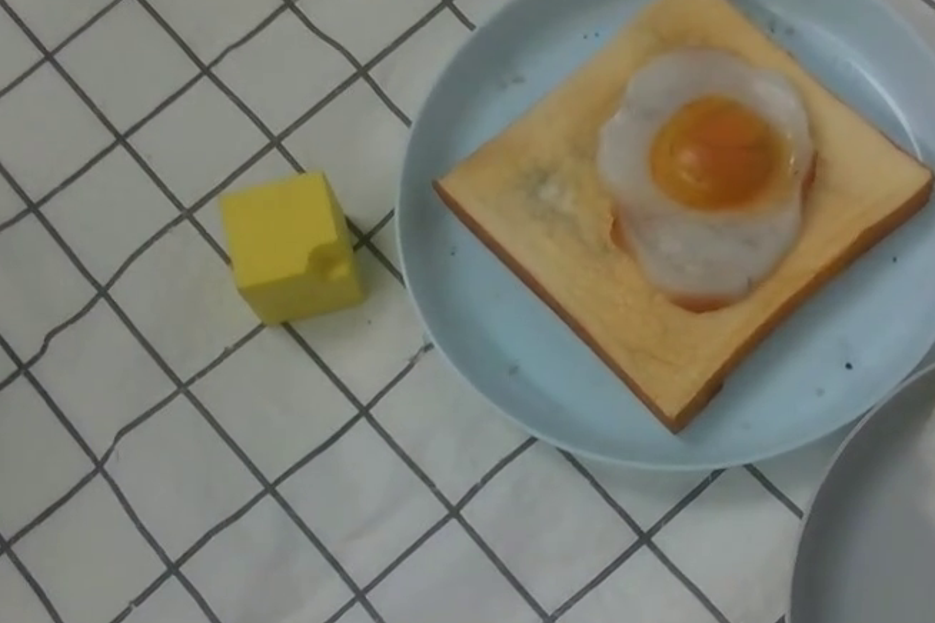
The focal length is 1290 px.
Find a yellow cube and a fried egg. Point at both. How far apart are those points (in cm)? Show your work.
Yellow cube: pixel (283, 216), depth ~ 41.8 cm
Fried egg: pixel (704, 137), depth ~ 41.2 cm
Difference in the image plane ~ 13.7 cm
Depth difference = 41.8 - 41.2 = 0.6 cm
Straight-line distance = sqrt(difference in the image plane**2 + depth difference**2) = sqrt(13.7**2 + 0.6**2) = 13.7 cm
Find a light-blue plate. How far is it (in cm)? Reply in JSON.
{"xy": [849, 345], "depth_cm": 41.5}
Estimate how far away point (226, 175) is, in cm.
46.2
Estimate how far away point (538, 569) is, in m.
0.41
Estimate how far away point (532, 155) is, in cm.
43.0
